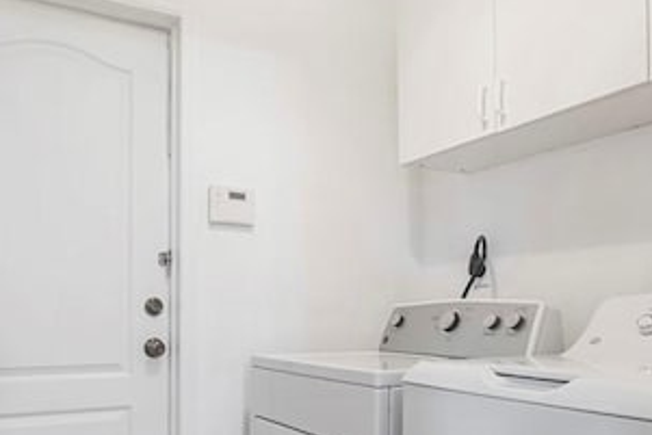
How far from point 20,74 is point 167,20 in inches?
19.7

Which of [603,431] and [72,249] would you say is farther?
[72,249]

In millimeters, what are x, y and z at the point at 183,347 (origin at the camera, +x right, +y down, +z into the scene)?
(-463, 421, 1943)

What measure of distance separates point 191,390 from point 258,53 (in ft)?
3.89

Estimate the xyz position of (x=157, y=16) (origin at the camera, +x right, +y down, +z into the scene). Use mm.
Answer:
(-553, -639, 2108)

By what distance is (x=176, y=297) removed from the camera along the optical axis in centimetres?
200

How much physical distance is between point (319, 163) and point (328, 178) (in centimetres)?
6

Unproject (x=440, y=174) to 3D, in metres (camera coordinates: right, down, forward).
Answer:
(0.44, -0.15, 2.46)

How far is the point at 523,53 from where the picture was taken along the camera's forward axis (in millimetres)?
1693

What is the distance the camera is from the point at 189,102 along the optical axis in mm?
2081

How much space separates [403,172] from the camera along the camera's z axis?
99.2 inches

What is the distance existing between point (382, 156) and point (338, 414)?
4.08 feet

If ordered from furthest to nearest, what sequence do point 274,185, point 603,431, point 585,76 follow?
point 274,185, point 585,76, point 603,431

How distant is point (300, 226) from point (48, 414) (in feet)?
3.40

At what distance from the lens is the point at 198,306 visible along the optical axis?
199cm

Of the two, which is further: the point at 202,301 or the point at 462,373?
the point at 202,301

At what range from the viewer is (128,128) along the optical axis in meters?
2.06

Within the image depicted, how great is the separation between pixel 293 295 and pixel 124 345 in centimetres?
60

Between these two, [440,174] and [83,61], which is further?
[440,174]

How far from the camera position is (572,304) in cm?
183

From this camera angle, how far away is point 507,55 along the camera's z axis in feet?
5.71

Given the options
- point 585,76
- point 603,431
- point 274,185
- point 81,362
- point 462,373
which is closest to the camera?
point 603,431

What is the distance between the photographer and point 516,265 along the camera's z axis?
2.05 meters
